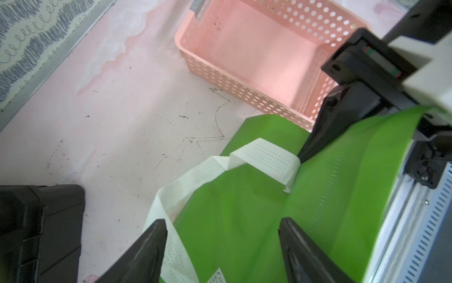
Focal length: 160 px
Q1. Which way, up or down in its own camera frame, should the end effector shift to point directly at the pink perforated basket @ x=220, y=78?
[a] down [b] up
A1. b

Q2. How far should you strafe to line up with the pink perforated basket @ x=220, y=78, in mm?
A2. left 5 mm

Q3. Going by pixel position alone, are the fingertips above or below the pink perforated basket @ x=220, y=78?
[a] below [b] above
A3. a

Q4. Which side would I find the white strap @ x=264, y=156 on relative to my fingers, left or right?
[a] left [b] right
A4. b

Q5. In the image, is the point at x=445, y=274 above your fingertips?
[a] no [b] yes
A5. a

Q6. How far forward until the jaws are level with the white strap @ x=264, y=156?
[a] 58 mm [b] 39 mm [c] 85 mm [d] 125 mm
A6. a

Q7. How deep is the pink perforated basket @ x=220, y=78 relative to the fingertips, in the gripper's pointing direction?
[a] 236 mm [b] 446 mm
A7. a

